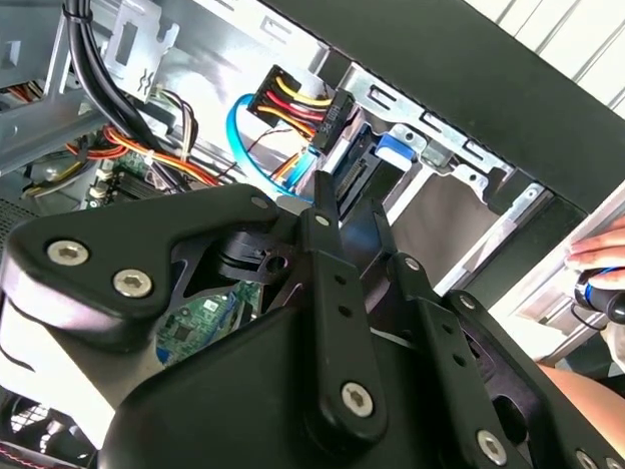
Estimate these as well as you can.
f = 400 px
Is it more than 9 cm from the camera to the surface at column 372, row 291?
Yep
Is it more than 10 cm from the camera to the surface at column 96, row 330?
Nope
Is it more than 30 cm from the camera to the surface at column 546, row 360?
Yep
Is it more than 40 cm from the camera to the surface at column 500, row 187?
Nope
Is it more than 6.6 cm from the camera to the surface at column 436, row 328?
Yep
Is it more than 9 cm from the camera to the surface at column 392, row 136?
Yep
